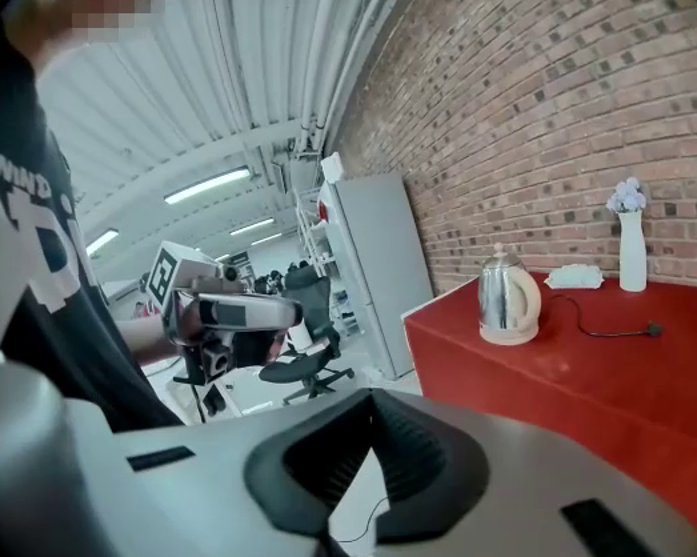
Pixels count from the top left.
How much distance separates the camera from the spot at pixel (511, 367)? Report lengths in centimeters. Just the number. 32.4
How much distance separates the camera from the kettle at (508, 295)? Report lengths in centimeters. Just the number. 37.4
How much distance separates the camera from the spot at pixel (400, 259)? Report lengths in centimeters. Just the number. 140.8
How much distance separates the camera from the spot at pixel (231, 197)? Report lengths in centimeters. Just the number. 381.7
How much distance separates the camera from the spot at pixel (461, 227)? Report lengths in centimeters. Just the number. 107.3
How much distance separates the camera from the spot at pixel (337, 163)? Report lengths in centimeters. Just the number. 130.9
